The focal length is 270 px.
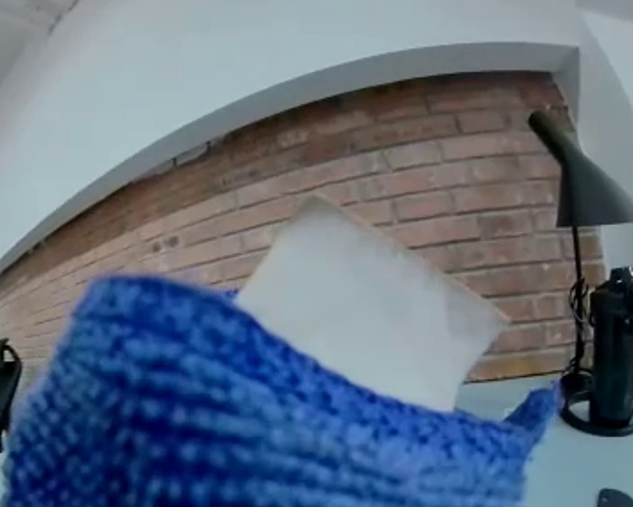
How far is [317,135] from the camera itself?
0.662 metres

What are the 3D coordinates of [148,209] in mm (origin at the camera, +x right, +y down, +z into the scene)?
(-516, -160, 766)

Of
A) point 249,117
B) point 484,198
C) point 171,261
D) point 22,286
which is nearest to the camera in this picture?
point 484,198

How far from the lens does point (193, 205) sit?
28.42 inches

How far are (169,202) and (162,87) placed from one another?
0.327m

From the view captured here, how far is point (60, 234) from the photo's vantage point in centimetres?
89.6

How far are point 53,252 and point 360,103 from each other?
1.341 m

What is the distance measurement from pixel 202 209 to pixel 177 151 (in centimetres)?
17.6

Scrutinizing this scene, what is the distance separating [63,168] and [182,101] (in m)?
0.580

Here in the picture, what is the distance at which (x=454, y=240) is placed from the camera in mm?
565

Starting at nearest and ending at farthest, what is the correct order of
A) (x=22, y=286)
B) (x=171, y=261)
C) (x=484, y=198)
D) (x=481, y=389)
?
(x=481, y=389), (x=484, y=198), (x=171, y=261), (x=22, y=286)

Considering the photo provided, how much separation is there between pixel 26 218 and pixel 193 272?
0.953 meters

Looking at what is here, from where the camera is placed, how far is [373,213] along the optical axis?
609 mm

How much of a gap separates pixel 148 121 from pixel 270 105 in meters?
0.339

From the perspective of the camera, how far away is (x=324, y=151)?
2.141 feet

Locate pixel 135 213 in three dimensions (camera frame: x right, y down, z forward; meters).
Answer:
(-0.576, -0.157, 0.780)

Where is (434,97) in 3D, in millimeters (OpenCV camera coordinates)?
(276, -366, 611)

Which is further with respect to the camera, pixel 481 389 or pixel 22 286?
pixel 22 286

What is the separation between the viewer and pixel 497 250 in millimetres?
542

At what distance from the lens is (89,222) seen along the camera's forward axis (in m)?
0.844

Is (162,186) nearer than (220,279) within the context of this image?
No

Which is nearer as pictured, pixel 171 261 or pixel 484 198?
pixel 484 198

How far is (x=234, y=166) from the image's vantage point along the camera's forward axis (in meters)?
0.704
